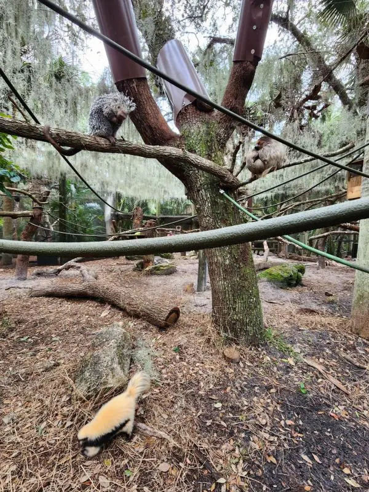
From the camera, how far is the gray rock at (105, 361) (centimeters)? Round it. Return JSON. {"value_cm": 150}
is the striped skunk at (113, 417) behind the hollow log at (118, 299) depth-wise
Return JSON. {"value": false}
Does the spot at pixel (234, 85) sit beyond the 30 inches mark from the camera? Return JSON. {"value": true}
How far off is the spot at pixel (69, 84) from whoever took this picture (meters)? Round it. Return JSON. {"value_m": 3.18}
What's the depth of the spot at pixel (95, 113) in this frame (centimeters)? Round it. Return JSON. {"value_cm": 181}
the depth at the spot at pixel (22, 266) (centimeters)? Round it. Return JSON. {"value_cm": 386}
